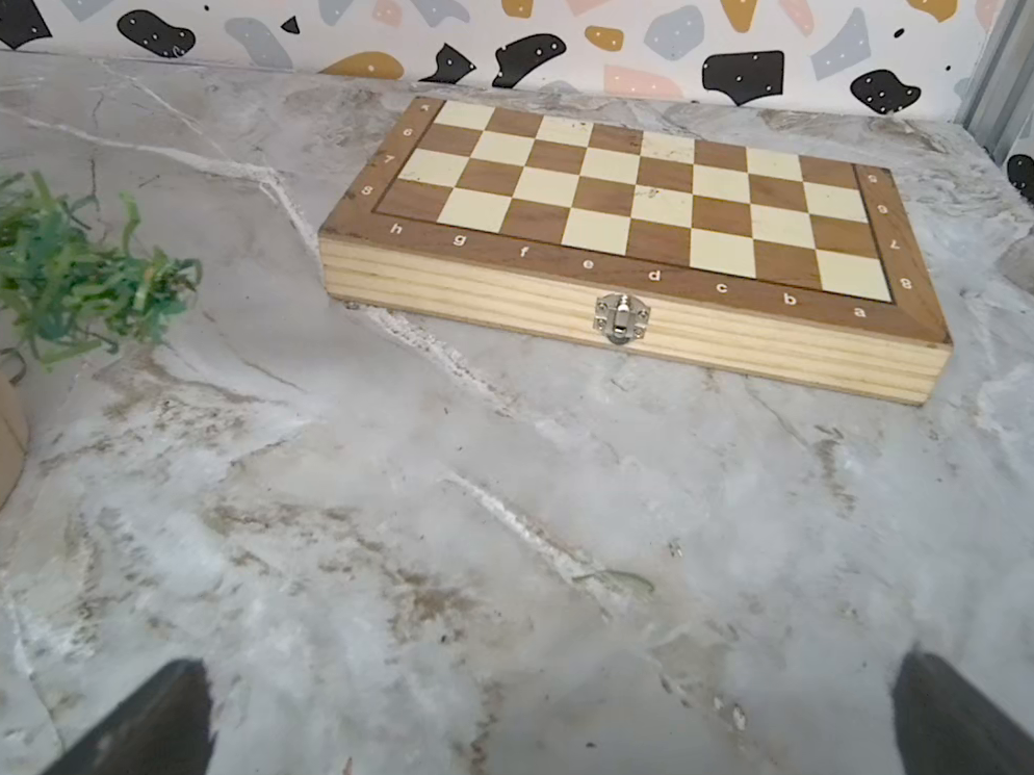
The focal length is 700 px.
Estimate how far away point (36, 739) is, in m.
0.17
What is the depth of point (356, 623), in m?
0.19
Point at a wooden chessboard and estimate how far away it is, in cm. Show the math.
Location: (510, 214)
Edges: (350, 186), (933, 292)
Apparent span = sqrt((933 - 350)^2 + (292 - 186)^2) = 593 px
Physical span ≈ 23.7 cm
Depth = focal length * physical span / apparent span = 700 * 23.7 / 593 = 28.0 cm
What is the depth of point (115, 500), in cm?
21.5
